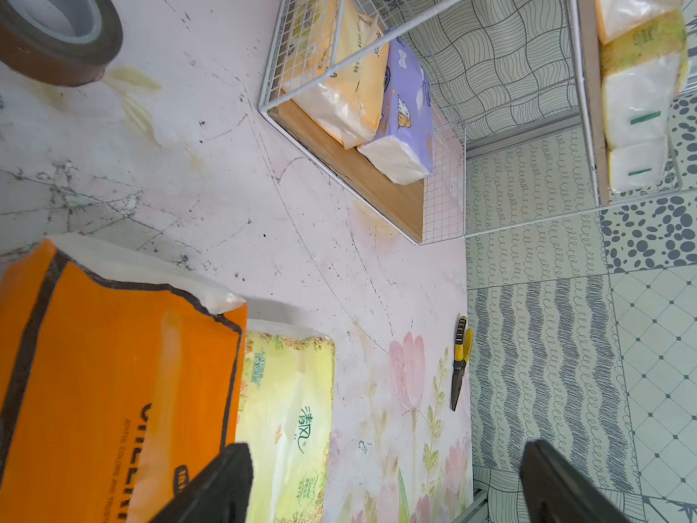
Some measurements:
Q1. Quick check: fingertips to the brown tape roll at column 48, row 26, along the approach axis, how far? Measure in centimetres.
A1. 14.4 cm.

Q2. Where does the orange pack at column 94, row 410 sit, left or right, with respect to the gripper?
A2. Confirmed: left.

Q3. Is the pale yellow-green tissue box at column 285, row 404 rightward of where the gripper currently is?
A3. No

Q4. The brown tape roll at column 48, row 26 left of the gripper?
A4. Yes

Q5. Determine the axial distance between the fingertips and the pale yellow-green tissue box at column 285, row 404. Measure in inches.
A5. Still 3.4 in.

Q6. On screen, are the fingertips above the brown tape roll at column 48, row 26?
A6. No.

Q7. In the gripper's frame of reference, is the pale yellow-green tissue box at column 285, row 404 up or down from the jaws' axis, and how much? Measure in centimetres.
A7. Shift 7.4 cm down.

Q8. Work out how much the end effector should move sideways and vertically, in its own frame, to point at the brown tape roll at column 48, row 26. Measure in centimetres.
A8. Shift 17.5 cm left and 11.6 cm up.

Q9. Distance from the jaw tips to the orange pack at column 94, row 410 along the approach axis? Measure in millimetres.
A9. The orange pack at column 94, row 410 is 18 mm ahead.

